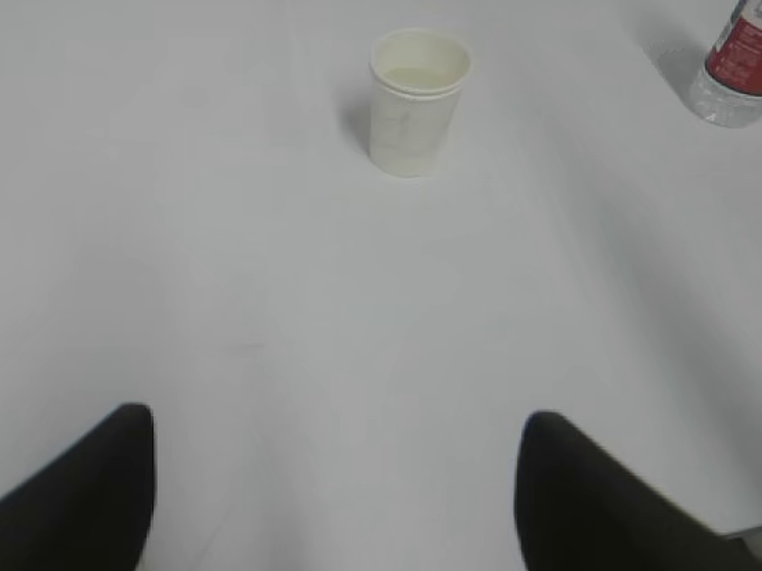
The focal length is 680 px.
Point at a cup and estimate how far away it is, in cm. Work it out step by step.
Location: (421, 65)
Endpoints: (419, 176), (421, 30)
Size in pixels = sqrt((421 - 419)**2 + (176 - 30)**2) = 146 px
Real size ~ 10.1 cm
Depth = focal length * real size / size in pixels = 680 * 10.1 / 146 = 47.0 cm
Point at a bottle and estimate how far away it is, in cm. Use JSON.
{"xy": [732, 90], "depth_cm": 53.5}
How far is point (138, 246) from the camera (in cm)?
44.9
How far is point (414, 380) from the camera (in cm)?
39.3
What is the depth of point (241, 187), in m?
0.489
